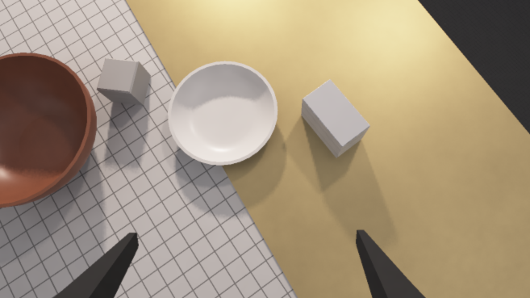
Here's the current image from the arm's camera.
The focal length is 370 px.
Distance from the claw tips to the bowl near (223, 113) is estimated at 24.0 cm.
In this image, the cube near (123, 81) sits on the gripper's left.
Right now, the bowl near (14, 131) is 34.4 cm from the gripper tips.
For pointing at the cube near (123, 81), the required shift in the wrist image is up.
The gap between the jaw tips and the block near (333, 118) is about 19.9 cm.
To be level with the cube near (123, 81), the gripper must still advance 23.1 cm.
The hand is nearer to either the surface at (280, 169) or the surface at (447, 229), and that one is the surface at (280, 169).
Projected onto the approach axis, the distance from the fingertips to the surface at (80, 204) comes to 19.6 cm.
